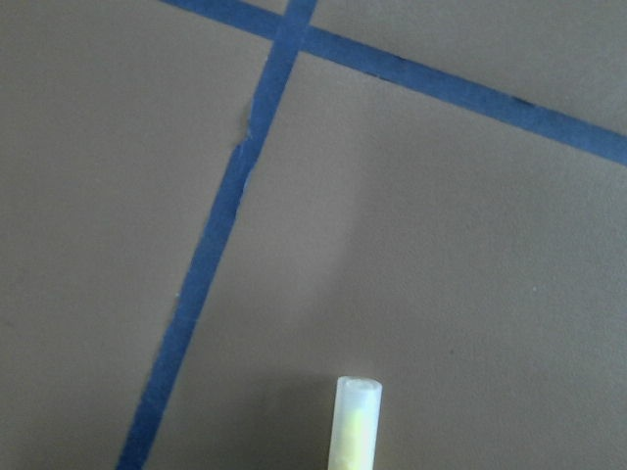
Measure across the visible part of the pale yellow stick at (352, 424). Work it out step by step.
Real size ≈ 1.6 cm
Edge pixels: (332, 422), (377, 427)
Size in pixels = √((377 - 332)² + (427 - 422)²) = 45 px
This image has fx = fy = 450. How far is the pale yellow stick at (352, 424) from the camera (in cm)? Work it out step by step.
Depth = focal length × real size / size in pixels = 450 × 1.6 / 45 = 16.0 cm
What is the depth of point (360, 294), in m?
0.168
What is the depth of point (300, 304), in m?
0.169
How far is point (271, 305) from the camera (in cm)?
16.9
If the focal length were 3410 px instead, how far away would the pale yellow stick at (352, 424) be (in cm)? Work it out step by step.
Depth = focal length × real size / size in pixels = 3410 × 1.6 / 45 = 121.2 cm
